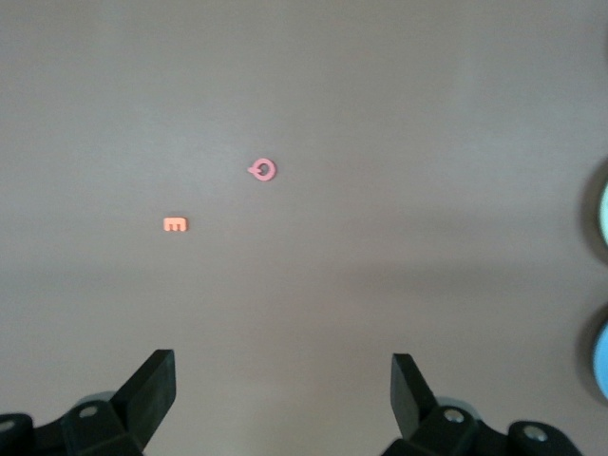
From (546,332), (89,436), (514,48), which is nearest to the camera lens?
(89,436)

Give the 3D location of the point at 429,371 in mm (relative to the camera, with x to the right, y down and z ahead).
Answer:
(196, 223, 584)

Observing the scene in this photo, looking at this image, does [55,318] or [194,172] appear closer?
[194,172]

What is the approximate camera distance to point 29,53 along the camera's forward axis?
21.38 inches

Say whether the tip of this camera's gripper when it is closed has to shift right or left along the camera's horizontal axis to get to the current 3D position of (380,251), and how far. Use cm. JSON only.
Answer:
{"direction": "right", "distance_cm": 12.2}

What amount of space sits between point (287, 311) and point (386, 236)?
0.193m

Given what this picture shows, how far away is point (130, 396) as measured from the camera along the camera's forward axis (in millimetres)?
115

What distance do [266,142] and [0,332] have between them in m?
0.536

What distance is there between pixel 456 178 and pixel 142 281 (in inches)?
20.04

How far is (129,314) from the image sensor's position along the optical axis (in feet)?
1.932

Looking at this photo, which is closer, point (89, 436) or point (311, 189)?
point (89, 436)

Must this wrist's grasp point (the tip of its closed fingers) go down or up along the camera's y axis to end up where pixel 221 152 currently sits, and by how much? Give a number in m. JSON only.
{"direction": "up", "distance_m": 0.182}

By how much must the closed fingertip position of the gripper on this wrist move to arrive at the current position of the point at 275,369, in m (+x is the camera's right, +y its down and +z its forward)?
(-0.040, 0.159, 0.428)

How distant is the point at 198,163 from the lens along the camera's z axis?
0.555 metres

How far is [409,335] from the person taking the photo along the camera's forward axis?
578mm

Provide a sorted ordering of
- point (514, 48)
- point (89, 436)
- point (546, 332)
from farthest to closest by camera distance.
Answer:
point (546, 332) → point (514, 48) → point (89, 436)

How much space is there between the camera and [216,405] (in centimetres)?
60.4

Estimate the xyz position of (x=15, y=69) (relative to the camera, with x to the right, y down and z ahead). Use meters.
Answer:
(-0.435, -0.242, 0.547)

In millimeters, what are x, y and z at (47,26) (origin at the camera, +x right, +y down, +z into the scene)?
(-381, -303, 538)

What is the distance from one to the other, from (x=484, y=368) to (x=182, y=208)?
535 mm

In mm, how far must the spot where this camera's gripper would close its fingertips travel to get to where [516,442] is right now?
96

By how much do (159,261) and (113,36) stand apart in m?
0.340

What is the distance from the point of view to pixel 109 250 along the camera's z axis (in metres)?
0.576

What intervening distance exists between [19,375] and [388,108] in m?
0.734

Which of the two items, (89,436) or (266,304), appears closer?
(89,436)

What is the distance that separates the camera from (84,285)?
0.585 metres

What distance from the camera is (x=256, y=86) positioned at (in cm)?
53.9
